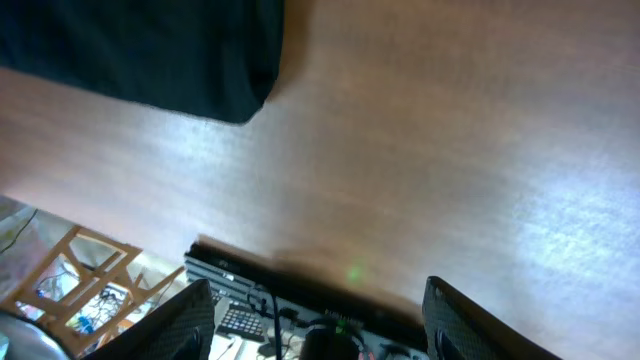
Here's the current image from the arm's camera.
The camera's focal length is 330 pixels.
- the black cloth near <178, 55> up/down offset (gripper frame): 5.3 cm up
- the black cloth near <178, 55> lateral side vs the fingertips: left
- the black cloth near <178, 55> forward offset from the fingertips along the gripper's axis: 15.3 cm
